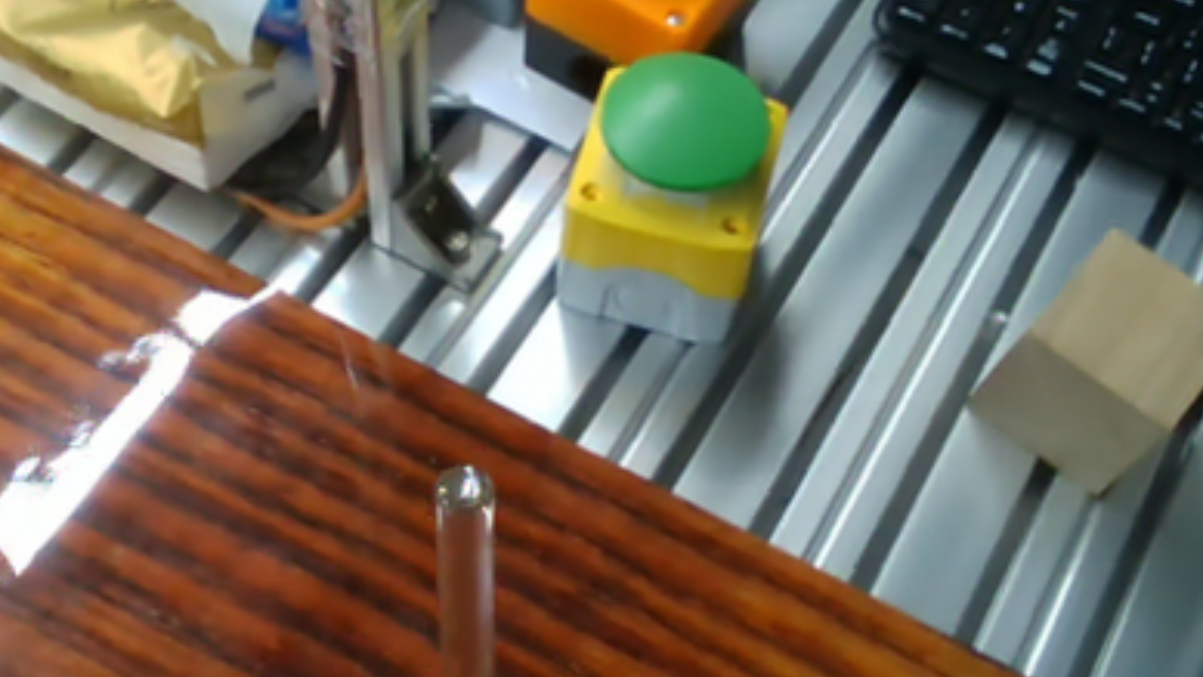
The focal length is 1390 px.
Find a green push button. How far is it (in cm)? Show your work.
Position in the image: (688, 128)
Edge pixels: (601, 122), (768, 122)
Apparent span = 768 - 601 = 167 px
Actual span ≈ 5.8 cm
Distance from the camera = focal length · actual span / apparent span = 1390 · 5.8 / 167 = 48.3 cm
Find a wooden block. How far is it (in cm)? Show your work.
Position in the image: (1093, 384)
Edge pixels: (1038, 455), (1182, 273)
Apparent span = √((1182 - 1038)² + (455 - 273)²) = 232 px
Actual span ≈ 8.2 cm
Distance from the camera = focal length · actual span / apparent span = 1390 · 8.2 / 232 = 49.1 cm
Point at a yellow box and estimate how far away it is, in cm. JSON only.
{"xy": [675, 233], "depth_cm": 49.6}
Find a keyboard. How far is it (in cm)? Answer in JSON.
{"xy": [1074, 20], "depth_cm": 61.0}
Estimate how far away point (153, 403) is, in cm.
52.6
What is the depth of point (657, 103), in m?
0.492
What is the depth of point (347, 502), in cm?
51.1
